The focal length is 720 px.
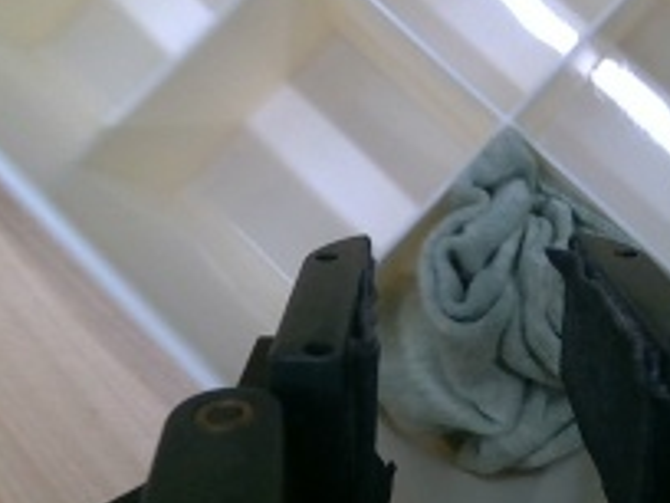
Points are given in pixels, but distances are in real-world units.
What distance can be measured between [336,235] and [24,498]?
0.107 m

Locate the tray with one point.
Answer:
[632,96]

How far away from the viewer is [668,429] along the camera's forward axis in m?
0.069

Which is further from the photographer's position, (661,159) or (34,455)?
(34,455)

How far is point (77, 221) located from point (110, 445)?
0.306 ft

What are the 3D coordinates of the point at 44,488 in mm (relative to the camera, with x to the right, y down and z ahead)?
(-75, 62, 195)

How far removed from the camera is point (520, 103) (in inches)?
6.87

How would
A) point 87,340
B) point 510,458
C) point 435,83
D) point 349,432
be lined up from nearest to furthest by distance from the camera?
point 349,432 → point 510,458 → point 435,83 → point 87,340

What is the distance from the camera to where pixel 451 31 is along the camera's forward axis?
18.2 cm

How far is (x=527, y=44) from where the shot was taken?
17.8 cm

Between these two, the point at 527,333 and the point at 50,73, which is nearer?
the point at 527,333

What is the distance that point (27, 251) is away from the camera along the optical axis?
20.1 centimetres

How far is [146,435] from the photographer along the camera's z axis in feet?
0.627

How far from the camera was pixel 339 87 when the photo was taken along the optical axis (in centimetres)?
18.6

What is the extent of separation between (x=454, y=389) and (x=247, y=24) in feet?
0.285

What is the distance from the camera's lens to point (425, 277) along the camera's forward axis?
0.438 ft

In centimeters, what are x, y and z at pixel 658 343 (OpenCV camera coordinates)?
(3.3, 0.9, 6.9)

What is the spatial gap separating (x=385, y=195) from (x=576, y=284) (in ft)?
0.311
